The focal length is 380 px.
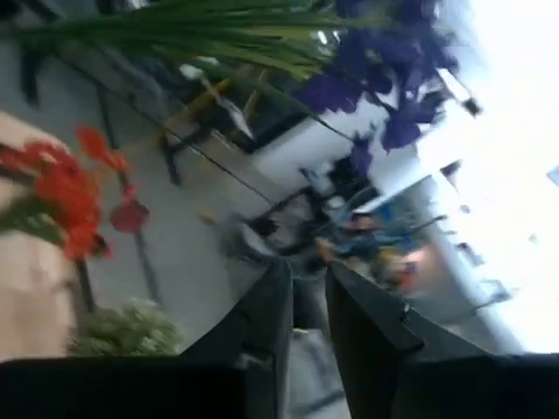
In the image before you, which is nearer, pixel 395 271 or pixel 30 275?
pixel 30 275

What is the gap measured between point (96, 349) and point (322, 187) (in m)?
3.221

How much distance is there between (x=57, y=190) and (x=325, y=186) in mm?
3268

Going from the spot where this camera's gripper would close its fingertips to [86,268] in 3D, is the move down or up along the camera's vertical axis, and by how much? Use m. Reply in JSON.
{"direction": "down", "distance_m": 0.098}

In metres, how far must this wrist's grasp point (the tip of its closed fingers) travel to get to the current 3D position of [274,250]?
4.019

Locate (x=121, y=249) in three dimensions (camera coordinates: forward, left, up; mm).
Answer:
(2265, 951, -242)

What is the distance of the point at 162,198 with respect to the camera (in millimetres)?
3028

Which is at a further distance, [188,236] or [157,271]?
[188,236]

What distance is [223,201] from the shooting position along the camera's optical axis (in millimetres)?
4111

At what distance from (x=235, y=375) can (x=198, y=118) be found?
4.045 metres

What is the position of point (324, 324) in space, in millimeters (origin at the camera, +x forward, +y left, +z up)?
(2983, -355, -908)

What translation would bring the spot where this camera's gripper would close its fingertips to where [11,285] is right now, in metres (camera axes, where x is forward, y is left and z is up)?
(0.497, 0.447, -0.105)

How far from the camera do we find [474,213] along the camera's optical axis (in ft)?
11.097

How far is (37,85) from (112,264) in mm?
1298

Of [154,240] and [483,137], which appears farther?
[483,137]

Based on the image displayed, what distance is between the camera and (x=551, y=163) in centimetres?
315.2

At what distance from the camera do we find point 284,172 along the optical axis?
474.5 cm

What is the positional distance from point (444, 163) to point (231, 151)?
2422 millimetres

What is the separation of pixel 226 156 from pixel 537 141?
318.7 centimetres

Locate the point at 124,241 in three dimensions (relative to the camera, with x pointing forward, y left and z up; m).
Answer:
(2.327, 0.962, -0.198)

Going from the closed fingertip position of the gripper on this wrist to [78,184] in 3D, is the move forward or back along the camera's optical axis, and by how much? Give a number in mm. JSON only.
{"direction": "forward", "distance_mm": 321}

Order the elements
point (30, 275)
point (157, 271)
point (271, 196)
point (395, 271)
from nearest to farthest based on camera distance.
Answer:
point (30, 275)
point (157, 271)
point (395, 271)
point (271, 196)

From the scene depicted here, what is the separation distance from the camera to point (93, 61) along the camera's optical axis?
324.2cm

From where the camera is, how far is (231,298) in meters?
3.106

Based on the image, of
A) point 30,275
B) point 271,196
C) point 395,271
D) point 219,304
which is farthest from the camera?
point 271,196

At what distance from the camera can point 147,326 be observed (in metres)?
0.520

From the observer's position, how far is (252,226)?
13.230 feet
